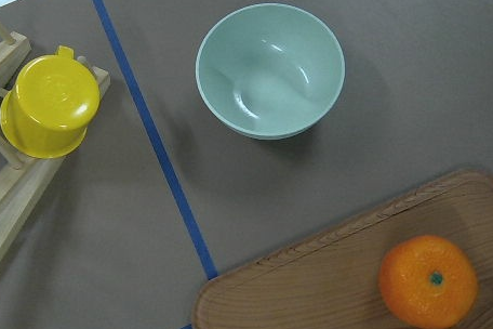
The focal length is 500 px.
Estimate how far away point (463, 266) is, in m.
0.373
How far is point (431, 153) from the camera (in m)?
0.474
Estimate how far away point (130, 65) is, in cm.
52.8
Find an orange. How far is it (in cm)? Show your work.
Location: (428, 283)
Edges: (386, 304), (469, 263)
Size in the image = √((469 - 386)² + (304 - 263)²) = 93 px
Real size ≈ 7.0 cm
Depth = focal length × real size / size in the image = 500 × 7.0 / 93 = 37.6 cm
